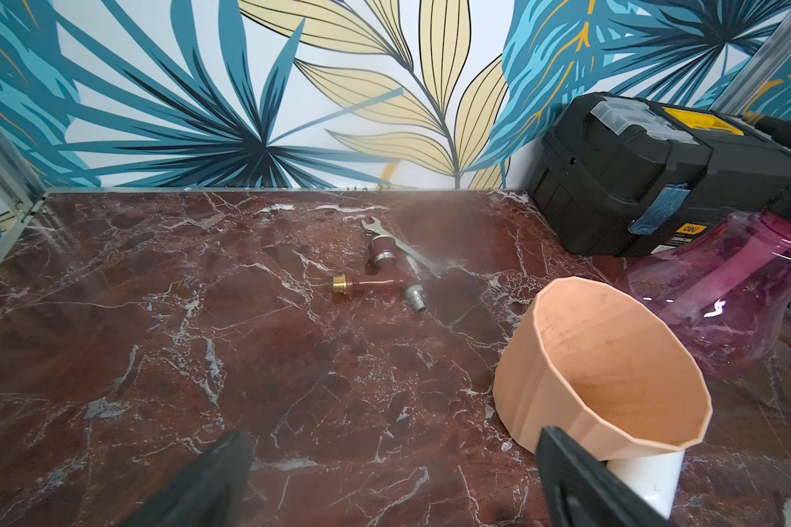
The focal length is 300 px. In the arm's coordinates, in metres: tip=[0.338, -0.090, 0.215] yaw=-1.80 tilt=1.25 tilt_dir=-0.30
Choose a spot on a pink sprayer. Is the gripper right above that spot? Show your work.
Pink sprayer: at (720, 286)
Spot straight below the gripper: (340, 525)
Error right in the image ≈ 0.380 m
Error up in the image ≈ 0.184 m
Image right, in the arm's axes = (cos(yaw), sin(yaw)) = (cos(-1.80), sin(-1.80)) = (-0.227, -0.974)
Image up, in the arm's axes = (-sin(yaw), cos(yaw)) = (0.974, -0.227)
Move = error right × image right + error up × image up = 0.380 × (-0.227, -0.974) + 0.184 × (0.974, -0.227) = (0.093, -0.412) m
Target = tip + move = (0.338, -0.090) + (0.093, -0.412) = (0.431, -0.502) m
Length of the move = √(0.093² + (-0.412)²) = 0.422 m
Lined up (within 0.02 m)? 0.422 ≥ 0.02, so no
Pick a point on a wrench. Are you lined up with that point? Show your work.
Wrench: at (414, 254)
Spot straight below the gripper: (340, 525)
Error right in the image ≈ 0.074 m
Error up in the image ≈ 0.290 m
Image right, in the arm's axes = (cos(yaw), sin(yaw)) = (cos(-1.80), sin(-1.80)) = (-0.227, -0.974)
Image up, in the arm's axes = (-sin(yaw), cos(yaw)) = (0.974, -0.227)
Move = error right × image right + error up × image up = 0.074 × (-0.227, -0.974) + 0.290 × (0.974, -0.227) = (0.266, -0.138) m
Target = tip + move = (0.338, -0.090) + (0.266, -0.138) = (0.604, -0.228) m
Length of the move = √(0.266² + (-0.138)²) = 0.300 m
Lined up (within 0.02 m)? 0.300 ≥ 0.02, so no
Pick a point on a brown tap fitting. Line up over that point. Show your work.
Brown tap fitting: at (390, 278)
Spot straight below the gripper: (340, 525)
Error right in the image ≈ 0.035 m
Error up in the image ≈ 0.227 m
Image right, in the arm's axes = (cos(yaw), sin(yaw)) = (cos(-1.80), sin(-1.80)) = (-0.227, -0.974)
Image up, in the arm's axes = (-sin(yaw), cos(yaw)) = (0.974, -0.227)
Move = error right × image right + error up × image up = 0.035 × (-0.227, -0.974) + 0.227 × (0.974, -0.227) = (0.213, -0.086) m
Target = tip + move = (0.338, -0.090) + (0.213, -0.086) = (0.551, -0.176) m
Length of the move = √(0.213² + (-0.086)²) = 0.230 m
Lined up already (within 0.02 m)? 0.230 ≥ 0.02, so no
